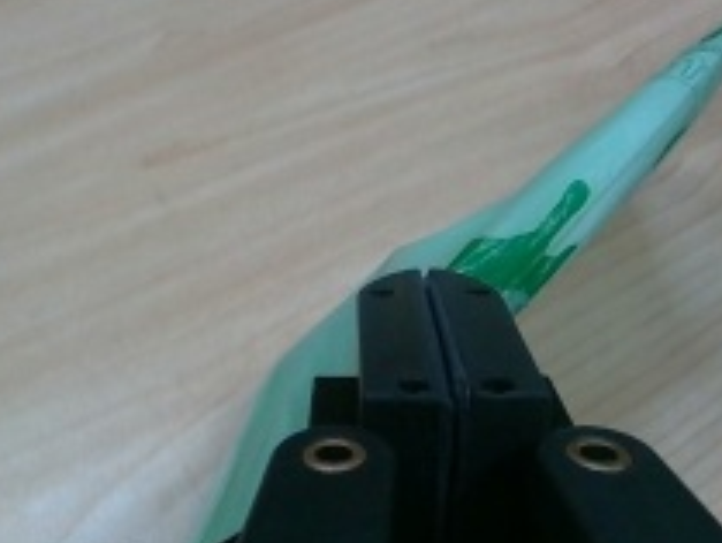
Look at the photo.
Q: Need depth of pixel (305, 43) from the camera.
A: 290 millimeters
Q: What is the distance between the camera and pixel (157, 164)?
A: 248 millimeters
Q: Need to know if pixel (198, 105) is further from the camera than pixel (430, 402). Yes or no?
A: yes
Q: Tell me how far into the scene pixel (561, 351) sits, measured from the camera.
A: 203 millimeters
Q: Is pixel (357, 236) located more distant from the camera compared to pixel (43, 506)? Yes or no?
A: yes
